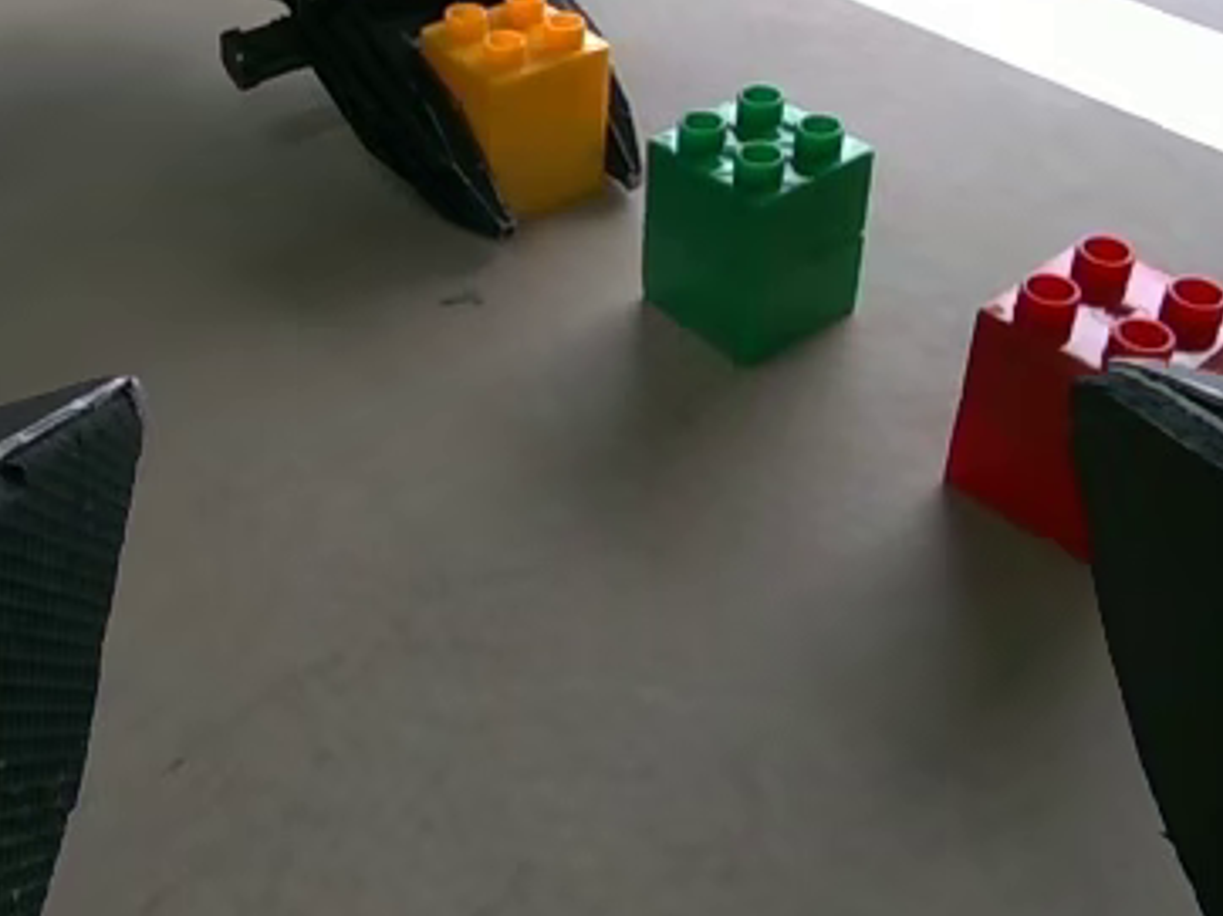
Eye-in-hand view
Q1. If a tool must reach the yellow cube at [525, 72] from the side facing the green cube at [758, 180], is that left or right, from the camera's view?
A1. right

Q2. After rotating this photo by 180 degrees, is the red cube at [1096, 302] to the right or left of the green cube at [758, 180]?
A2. left

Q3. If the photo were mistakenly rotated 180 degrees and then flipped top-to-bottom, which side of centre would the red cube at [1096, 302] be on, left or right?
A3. left

